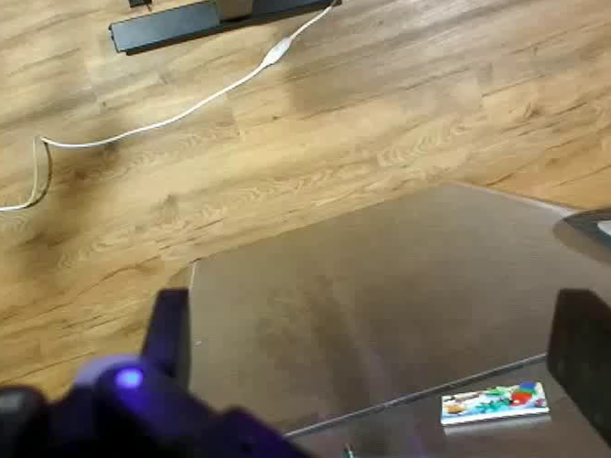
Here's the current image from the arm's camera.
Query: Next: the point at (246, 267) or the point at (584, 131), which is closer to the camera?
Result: The point at (246, 267).
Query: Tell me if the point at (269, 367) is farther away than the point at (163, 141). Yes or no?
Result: No.
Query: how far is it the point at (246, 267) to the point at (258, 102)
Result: 1.8 ft.
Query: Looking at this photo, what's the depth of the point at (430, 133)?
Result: 6.4 ft.
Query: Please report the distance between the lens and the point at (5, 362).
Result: 6.4 ft.
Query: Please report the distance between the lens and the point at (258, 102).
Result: 6.1 ft.
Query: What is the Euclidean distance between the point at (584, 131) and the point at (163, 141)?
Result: 3.9 ft.
